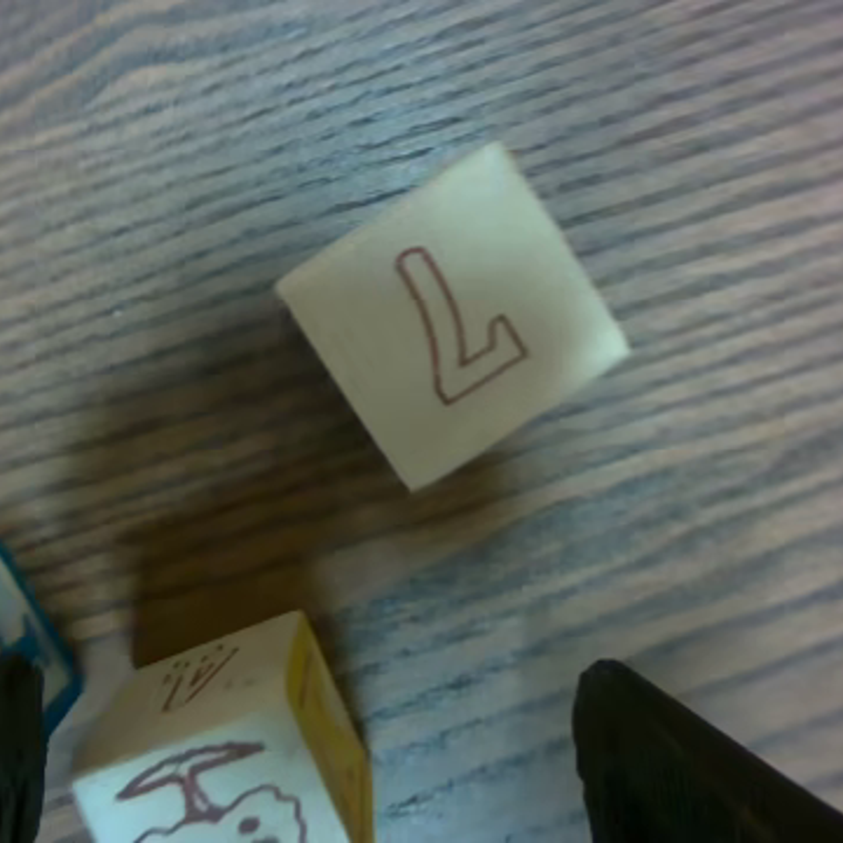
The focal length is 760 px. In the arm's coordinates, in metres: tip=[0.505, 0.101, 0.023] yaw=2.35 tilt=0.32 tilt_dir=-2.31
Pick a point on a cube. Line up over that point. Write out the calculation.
Cube: pixel (446, 305)
Going straight down, the gripper lands at: (327, 676)
Gap right in the image ≈ 0.014 m
Gap up in the image ≈ 0.048 m
Image right, in the arm's axes = (cos(yaw), sin(yaw)) = (cos(2.35), sin(2.35)) = (-0.703, 0.711)
Image up, in the arm's axes = (-sin(yaw), cos(yaw)) = (-0.711, -0.703)
Move = gap right × image right + gap up × image up = 0.014 × (-0.703, 0.711) + 0.048 × (-0.711, -0.703) = (-0.044, -0.024) m
Target = tip + move = (0.505, 0.101) + (-0.044, -0.024) = (0.461, 0.077) m
Length of the move = √((-0.044)² + (-0.024)²) = 0.050 m
Lined up already (within 0.02 m)? 0.050 ≥ 0.02, so no
